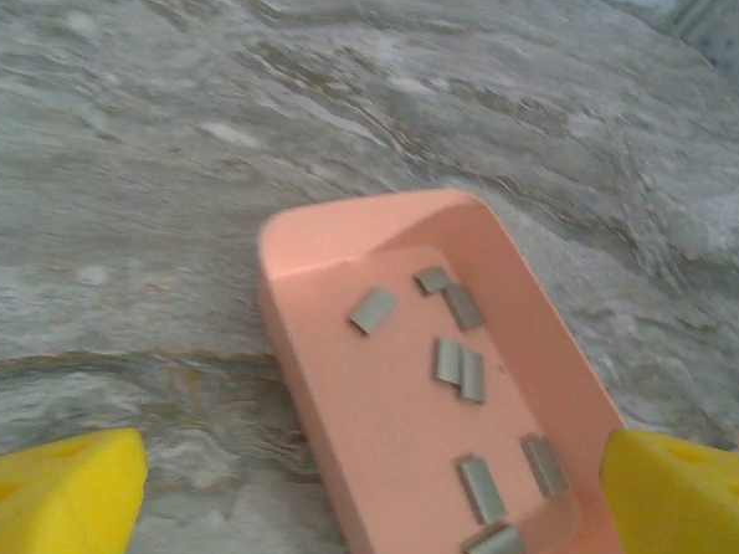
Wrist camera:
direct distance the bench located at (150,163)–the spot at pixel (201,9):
14.7cm
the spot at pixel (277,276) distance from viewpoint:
24.0cm
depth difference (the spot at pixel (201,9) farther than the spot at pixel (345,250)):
7.5cm
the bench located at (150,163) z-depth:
25.0cm
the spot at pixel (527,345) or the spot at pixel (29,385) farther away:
the spot at pixel (527,345)
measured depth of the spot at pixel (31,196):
21.8cm
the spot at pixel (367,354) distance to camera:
23.6cm
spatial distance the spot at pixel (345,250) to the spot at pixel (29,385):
14.7cm
